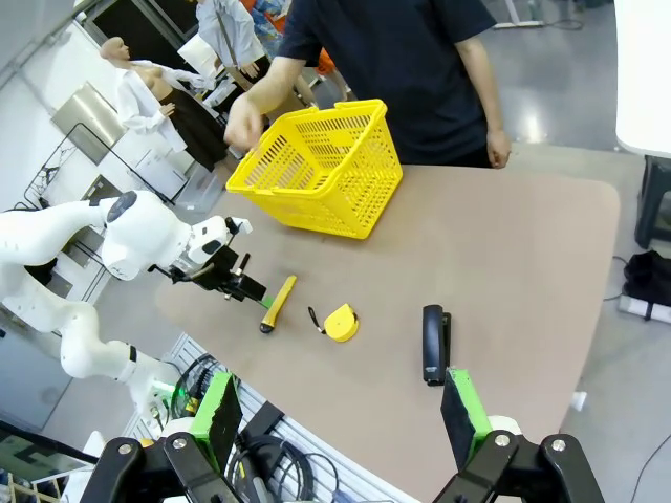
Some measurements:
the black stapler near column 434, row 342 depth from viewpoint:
20.7 inches
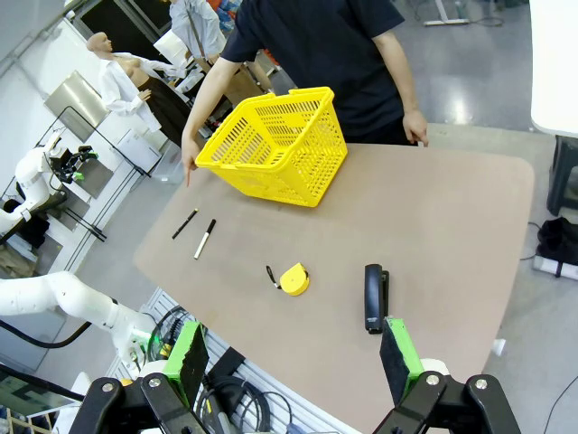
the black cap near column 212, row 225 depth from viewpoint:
38.5 inches
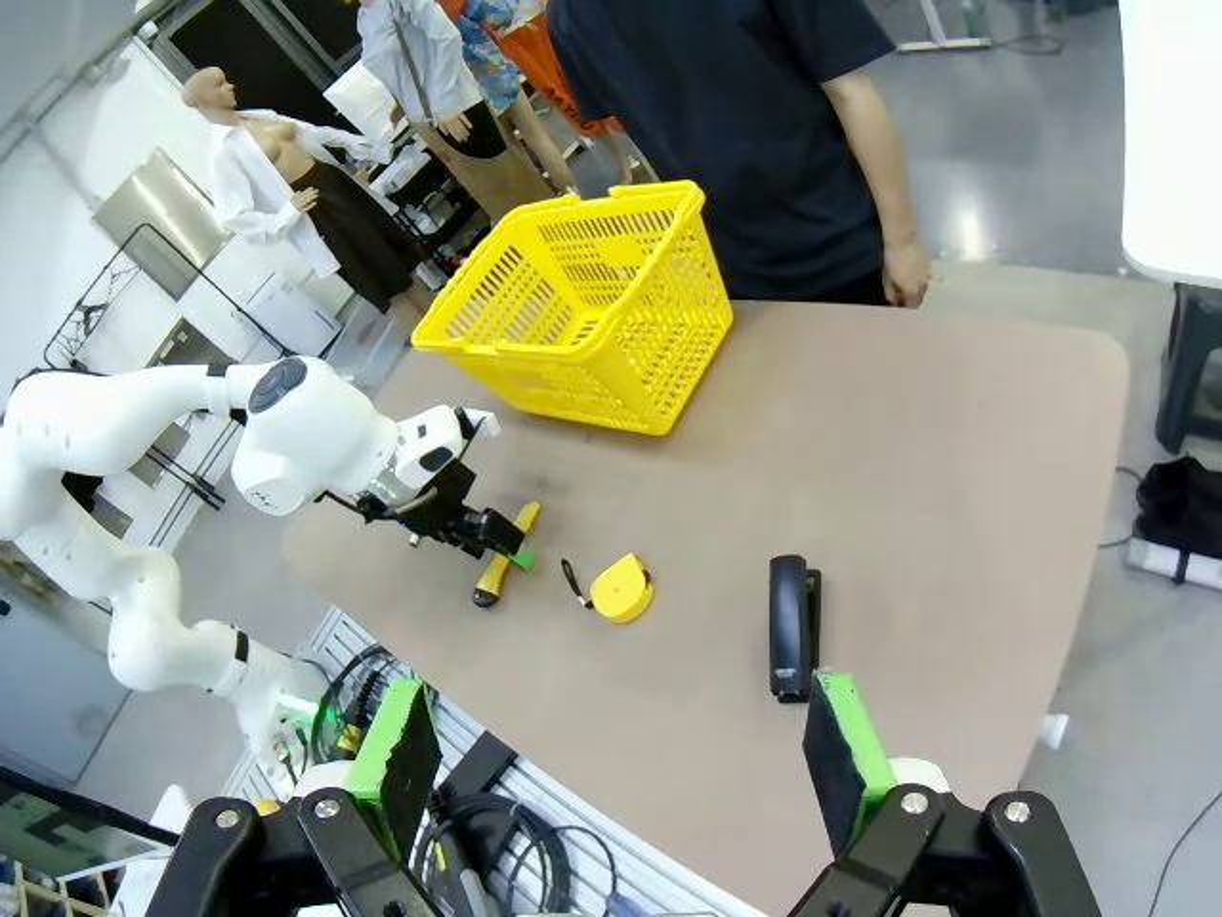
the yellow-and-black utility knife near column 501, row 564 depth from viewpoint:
31.3 inches
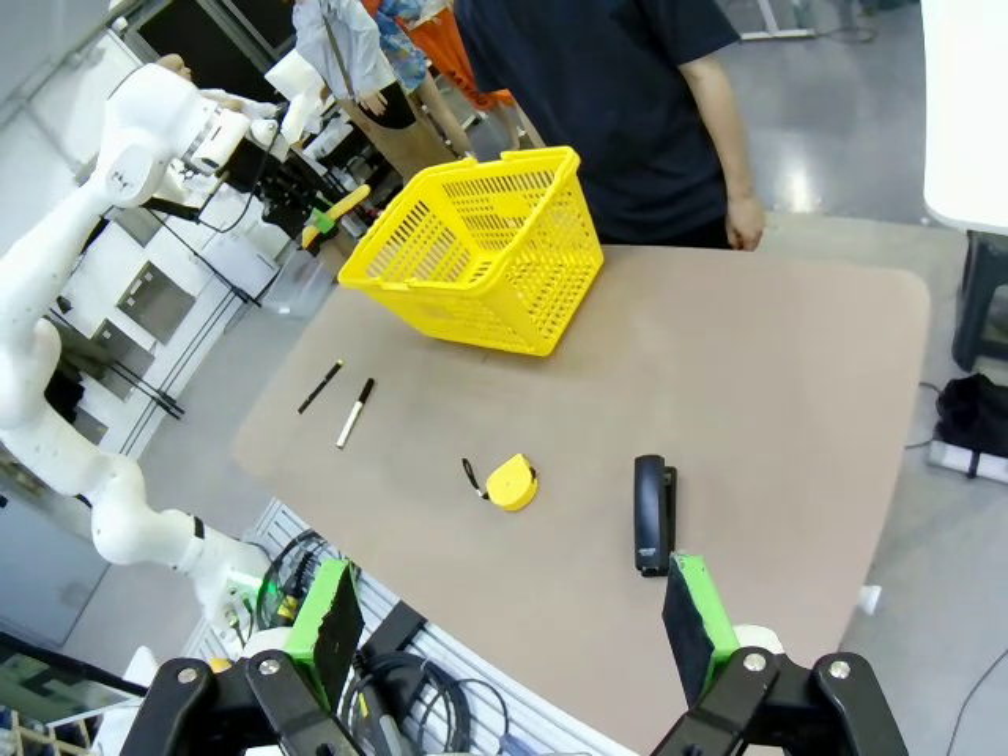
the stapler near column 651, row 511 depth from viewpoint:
20.8 inches
